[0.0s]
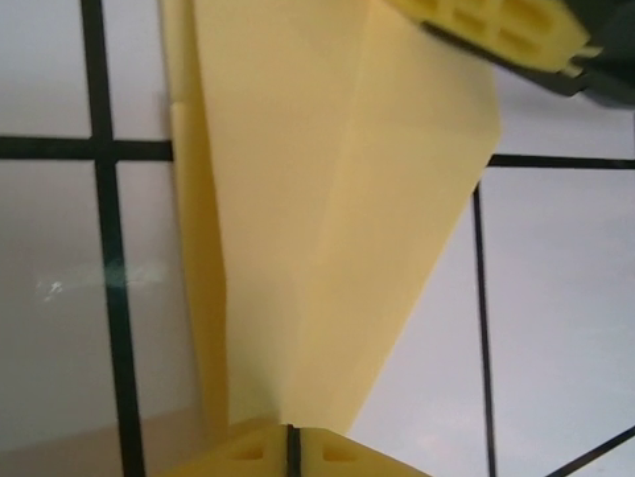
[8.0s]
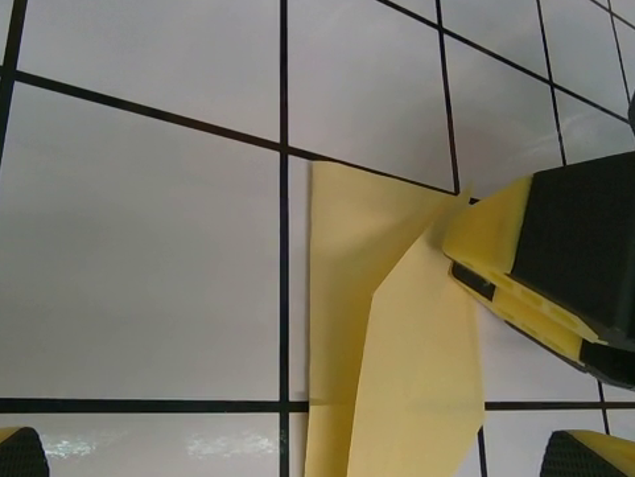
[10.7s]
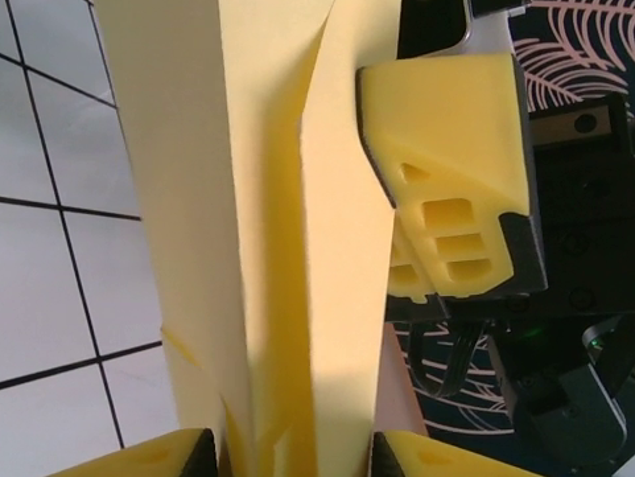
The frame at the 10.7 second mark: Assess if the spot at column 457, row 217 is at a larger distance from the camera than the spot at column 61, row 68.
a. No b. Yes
a.
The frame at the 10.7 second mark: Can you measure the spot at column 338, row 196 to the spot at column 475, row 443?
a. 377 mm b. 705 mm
b.
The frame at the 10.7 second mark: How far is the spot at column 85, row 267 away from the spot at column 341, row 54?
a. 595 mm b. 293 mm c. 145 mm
b.
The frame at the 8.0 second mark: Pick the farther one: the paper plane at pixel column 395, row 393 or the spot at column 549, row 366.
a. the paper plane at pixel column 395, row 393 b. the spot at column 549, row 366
b.
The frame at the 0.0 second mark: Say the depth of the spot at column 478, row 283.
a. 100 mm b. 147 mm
b.
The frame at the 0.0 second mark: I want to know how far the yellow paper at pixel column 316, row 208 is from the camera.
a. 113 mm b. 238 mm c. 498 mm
a.
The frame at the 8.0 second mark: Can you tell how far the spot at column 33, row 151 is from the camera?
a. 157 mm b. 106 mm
a.
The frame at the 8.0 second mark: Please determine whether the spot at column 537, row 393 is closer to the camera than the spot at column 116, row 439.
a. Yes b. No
b.
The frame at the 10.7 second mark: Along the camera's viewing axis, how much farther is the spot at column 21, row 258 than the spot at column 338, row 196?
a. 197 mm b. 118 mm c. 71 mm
a.
